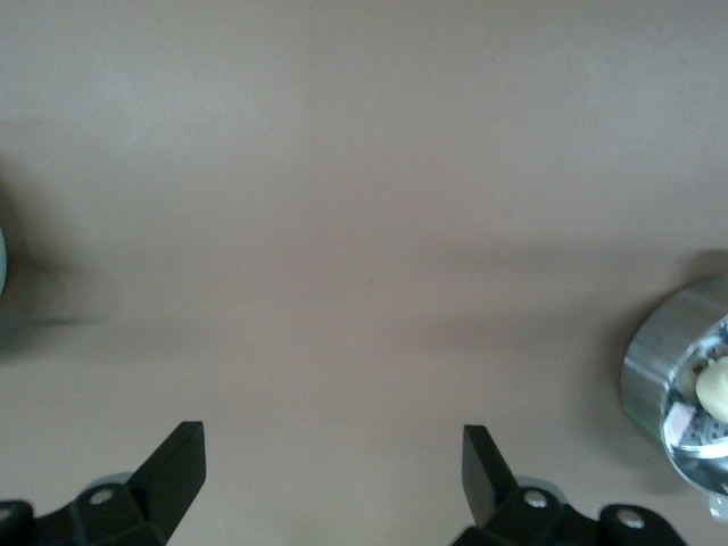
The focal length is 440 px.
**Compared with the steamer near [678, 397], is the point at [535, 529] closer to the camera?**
yes

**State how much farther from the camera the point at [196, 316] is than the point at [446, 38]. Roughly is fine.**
7 cm

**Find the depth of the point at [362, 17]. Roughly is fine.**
42 cm

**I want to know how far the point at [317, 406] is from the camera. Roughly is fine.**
53 cm

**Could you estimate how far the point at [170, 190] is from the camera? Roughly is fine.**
46 cm

